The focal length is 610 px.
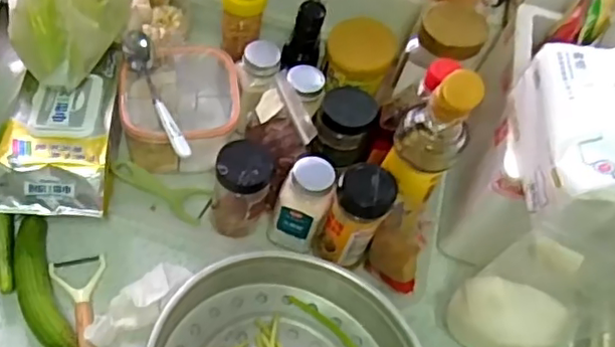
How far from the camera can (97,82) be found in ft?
2.209

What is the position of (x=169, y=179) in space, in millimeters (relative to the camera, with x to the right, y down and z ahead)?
(-166, 7, 709)

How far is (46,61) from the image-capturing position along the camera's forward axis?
0.596 m

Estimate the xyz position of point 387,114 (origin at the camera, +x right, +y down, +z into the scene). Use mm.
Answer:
(80, -64, 707)

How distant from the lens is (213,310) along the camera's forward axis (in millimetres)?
633

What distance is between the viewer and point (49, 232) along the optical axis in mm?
648

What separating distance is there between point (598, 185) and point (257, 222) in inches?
12.91

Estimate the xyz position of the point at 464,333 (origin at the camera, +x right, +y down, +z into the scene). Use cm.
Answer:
(14.8, 15.9, 65.3)

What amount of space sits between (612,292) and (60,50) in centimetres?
62.1

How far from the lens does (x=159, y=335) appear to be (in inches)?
21.75

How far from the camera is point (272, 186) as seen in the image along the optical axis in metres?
0.670

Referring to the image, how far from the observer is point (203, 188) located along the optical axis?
2.335ft

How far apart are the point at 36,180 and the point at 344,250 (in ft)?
1.068

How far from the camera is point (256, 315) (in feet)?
2.115

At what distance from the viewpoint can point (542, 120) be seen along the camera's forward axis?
22.97 inches

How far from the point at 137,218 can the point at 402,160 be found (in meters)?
0.296
